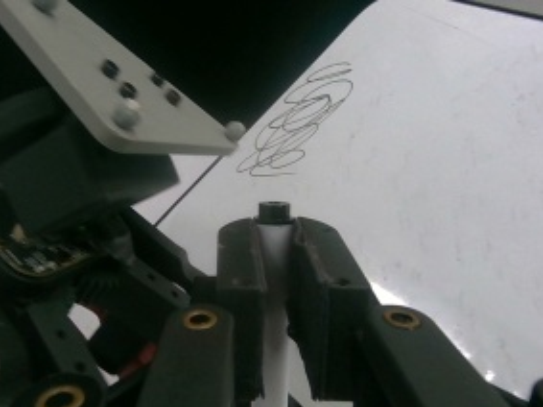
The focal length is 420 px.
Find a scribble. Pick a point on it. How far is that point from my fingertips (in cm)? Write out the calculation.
Where the fingertips would meet: pixel (270, 254), depth ~ 11.2 cm
Scribble: pixel (302, 119), depth ~ 31.0 cm
Ahead = object depth - fingertip depth = 31.0 - 11.2 = 19.8 cm
Right of the fingertips ~ 3.9 cm
Down from the fingertips ~ -8.8 cm
Distance = sqrt(ahead**2 + right**2 + down**2) = sqrt(19.8**2 + 3.9**2 + (-8.8)**2) = 22.0 cm
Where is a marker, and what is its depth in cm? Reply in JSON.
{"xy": [269, 214], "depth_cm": 11.3}
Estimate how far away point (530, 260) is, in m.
0.202
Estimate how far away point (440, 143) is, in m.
0.251
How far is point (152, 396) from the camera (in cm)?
5.4
